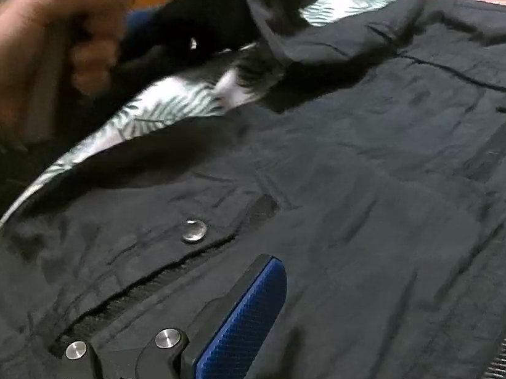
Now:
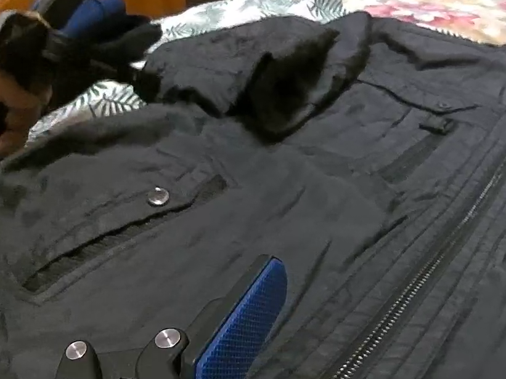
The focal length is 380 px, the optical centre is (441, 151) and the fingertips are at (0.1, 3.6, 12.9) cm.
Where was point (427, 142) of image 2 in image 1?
out of view
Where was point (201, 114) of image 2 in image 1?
[242, 124]
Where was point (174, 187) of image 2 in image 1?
[213, 217]
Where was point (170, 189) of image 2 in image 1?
[208, 219]
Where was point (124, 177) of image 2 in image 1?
[154, 210]
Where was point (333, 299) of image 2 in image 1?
[429, 348]
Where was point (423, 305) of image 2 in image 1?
out of view
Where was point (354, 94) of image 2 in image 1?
[417, 80]
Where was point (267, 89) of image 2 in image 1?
[316, 87]
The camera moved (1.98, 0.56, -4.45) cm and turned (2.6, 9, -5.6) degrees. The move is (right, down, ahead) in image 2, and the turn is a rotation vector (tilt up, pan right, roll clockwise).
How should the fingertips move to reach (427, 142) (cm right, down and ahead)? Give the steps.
Match in image 1: out of view, so can't triangulate
Estimated depth ~ 31.6 cm
Right of the camera = (x - centre x) * depth / focal length = (427 - 441) * 31.6 / 380 = -1.2 cm
Down from the camera = (y - centre y) * depth / focal length = (142 - 151) * 31.6 / 380 = -0.7 cm
Offset = (right, down, depth) - fingertips = (-1.2, -0.7, 31.6) - (0.1, 3.6, 12.9) = (-1.3, -4.3, 18.7) cm
Would the fingertips close on that exact spot? no
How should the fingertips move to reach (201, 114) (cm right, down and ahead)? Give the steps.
Match in image 1: (242, 124)
Lens distortion: too large to triangulate
Estimated depth ~ 27.1 cm
Right of the camera ~ -20.1 cm
Down from the camera ~ -3.0 cm
Offset = (right, down, depth) - fingertips = (-20.1, -3.0, 27.1) - (0.1, 3.6, 12.9) = (-20.2, -6.6, 14.2) cm
Would the fingertips close on that exact spot? no
